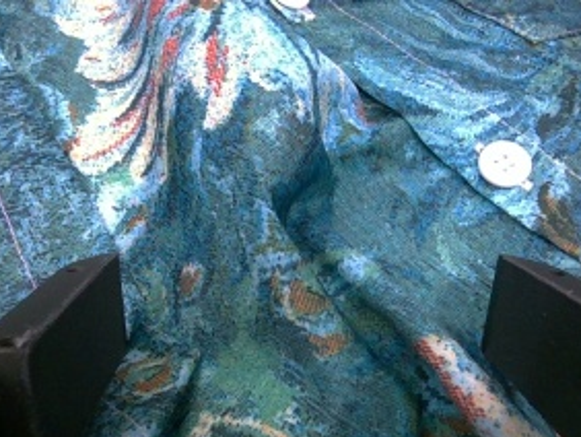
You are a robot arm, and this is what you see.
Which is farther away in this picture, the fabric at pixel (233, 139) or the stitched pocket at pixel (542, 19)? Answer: stitched pocket
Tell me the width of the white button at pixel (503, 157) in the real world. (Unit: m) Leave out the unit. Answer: 0.013
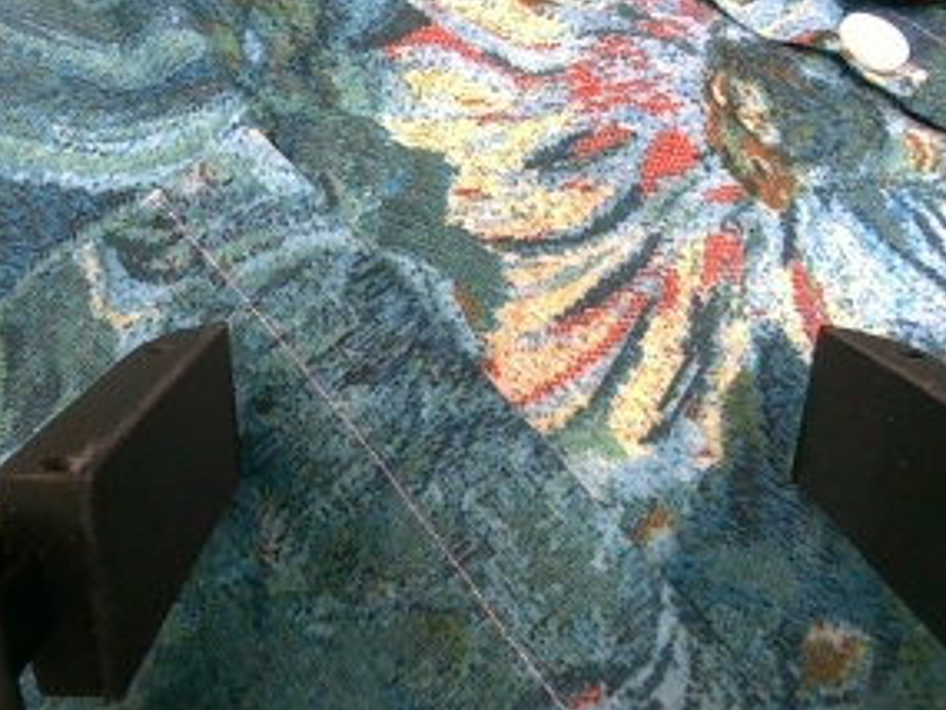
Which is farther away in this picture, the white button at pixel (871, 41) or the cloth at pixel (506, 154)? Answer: white button
